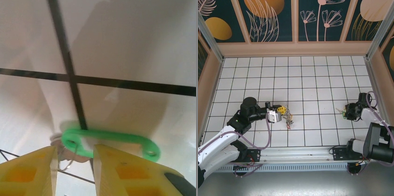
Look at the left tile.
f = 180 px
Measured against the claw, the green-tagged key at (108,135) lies right.
